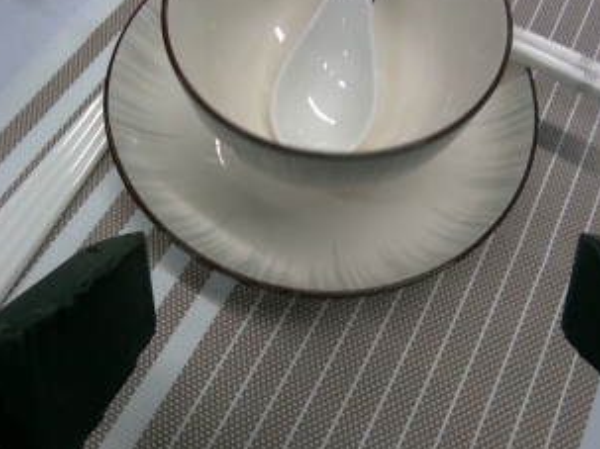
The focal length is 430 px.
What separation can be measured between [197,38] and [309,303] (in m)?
0.114

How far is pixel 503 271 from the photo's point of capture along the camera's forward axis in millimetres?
187

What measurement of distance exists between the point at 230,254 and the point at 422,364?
0.296 ft

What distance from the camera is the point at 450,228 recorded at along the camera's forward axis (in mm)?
176

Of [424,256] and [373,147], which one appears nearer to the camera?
[424,256]

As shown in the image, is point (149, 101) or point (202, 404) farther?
point (149, 101)

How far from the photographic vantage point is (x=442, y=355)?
0.577 feet

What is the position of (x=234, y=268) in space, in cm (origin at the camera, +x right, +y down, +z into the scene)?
(-2.3, 1.6, 15.6)

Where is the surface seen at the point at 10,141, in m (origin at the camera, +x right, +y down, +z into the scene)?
(-0.136, -0.039, 0.207)

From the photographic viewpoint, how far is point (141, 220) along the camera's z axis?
0.639ft

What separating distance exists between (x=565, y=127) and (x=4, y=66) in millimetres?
283

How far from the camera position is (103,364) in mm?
72

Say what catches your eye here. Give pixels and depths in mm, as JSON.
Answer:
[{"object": "saucer", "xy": [315, 244], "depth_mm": 181}, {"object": "white spoon", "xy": [325, 84], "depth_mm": 180}]

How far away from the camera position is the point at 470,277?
0.186m

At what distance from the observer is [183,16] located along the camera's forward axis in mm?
152

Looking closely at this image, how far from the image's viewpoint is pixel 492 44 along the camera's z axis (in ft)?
0.491

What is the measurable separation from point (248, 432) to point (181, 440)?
2.6cm

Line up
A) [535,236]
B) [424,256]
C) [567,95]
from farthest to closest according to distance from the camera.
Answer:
[567,95]
[535,236]
[424,256]
